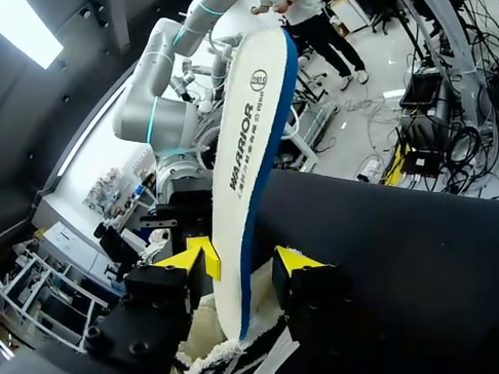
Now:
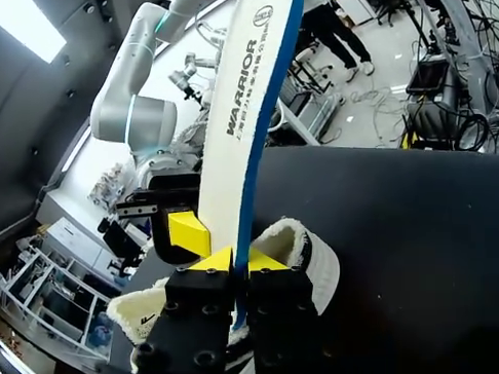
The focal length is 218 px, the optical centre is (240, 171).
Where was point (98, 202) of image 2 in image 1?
[93, 207]
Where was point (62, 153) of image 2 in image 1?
[57, 158]
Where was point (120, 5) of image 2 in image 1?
[117, 11]
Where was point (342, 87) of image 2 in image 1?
[336, 96]
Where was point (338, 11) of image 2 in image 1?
[332, 19]
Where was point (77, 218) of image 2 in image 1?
[73, 222]
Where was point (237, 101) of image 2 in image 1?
moved
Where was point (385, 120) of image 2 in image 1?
[379, 130]
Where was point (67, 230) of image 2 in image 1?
[63, 235]
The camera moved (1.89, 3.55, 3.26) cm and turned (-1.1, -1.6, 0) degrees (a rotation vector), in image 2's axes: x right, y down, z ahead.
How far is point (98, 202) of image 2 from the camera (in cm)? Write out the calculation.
Same point in image 1: (93, 207)
Lens distortion: too large to triangulate
Depth by eye ≈ 400.4 cm
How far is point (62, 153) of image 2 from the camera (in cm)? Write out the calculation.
Same point in image 1: (57, 158)
Lens distortion: too large to triangulate
Depth by eye ≈ 346.6 cm
